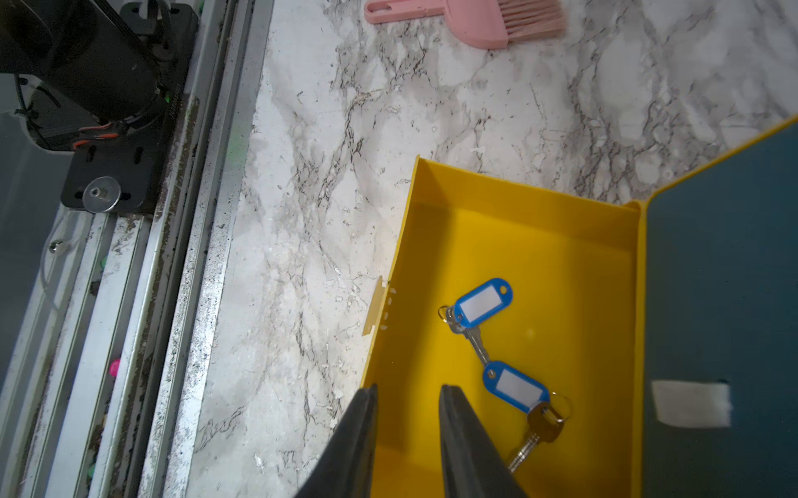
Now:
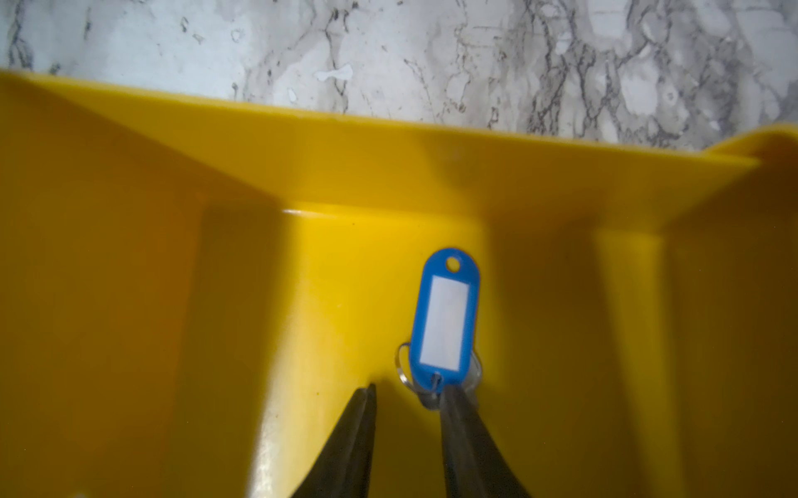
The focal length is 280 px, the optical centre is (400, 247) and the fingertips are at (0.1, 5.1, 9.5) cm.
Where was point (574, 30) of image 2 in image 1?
[608, 134]
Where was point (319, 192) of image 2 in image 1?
[468, 205]
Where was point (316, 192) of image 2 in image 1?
[467, 205]
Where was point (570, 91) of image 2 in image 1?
[603, 167]
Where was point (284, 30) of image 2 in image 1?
[455, 128]
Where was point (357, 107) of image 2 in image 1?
[486, 166]
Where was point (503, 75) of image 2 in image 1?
[564, 155]
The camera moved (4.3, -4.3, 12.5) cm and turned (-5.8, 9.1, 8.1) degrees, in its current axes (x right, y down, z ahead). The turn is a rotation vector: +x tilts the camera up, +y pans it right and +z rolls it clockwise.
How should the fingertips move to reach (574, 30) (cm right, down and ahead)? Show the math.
In image 1: (608, 134)
Lens distortion: small
Without the rotation = (608, 134) rotated by (5.8, -9.1, -8.1) degrees = (536, 88)
Disparity in y = 88 − 30 = 58 px
Pixels from centre = 88 − 247 = -159 px
Depth = (focal length × move down − pixels from centre × move ahead) / disparity = (280 × (-4.3) − (-159) × 12.5) / 58 = (-1204 − (-1987.5)) / 58 = 783.5 / 58 = 13.5 cm
Right of the camera ≈ 8.3 cm
Down from the camera ≈ -9.8 cm
From the fingertips = (right, down, depth) − fingertips = (8.3, -9.8, 13.5) − (0.1, 5.1, 9.5) = (8.2, -14.9, 4.0) cm
Is that point where the fingertips would close? no
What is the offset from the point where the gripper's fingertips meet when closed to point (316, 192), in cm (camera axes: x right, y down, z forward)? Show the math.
In image 1: (467, 205)
Lens distortion: small
Without the rotation = (467, 205) rotated by (5.8, -9.1, -8.1) degrees = (414, 171)
Disparity in x = 414 − 316 = 98 px
Pixels from centre = 414 − 400 = 14 px
Depth = (focal length × move right − pixels from centre × move ahead) / disparity = (280 × 4.3 − 14 × 12.5) / 98 = (1204 − 175) / 98 = 1029 / 98 = 10.5 cm
Right of the camera ≈ -3.2 cm
Down from the camera ≈ -1.9 cm
From the fingertips = (right, down, depth) − fingertips = (-3.2, -1.9, 10.5) − (0.1, 5.1, 9.5) = (-3.3, -7.0, 1.0) cm
Is that point where the fingertips would close? no
